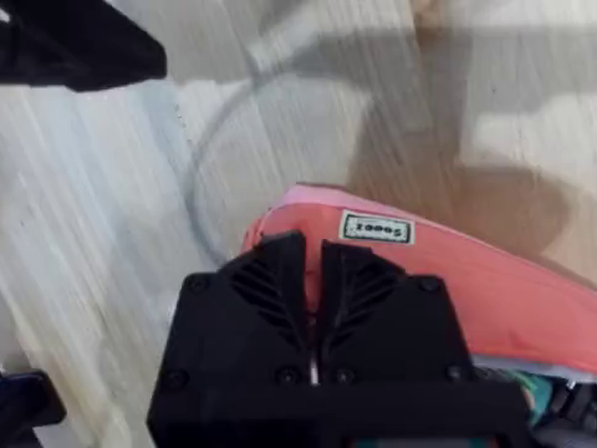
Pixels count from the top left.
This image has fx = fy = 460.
pixel <476, 427> further from lens than pixel <136, 179>
[a] No
[b] Yes
=> a
pixel <294, 23> further from lens than pixel <391, 359>
[a] No
[b] Yes
=> b
pixel <319, 125> further from lens than pixel <363, 281>
[a] No
[b] Yes
=> b
What distance is pixel <115, 243> from the camera at?
[a] 12.0 inches
[b] 5.6 inches
=> a
Let me check the distance from pixel <391, 359> to pixel <363, 281>.
[a] 2.8 inches
[b] 1.1 inches
[c] 1.8 inches
[d] 0.7 inches
=> c
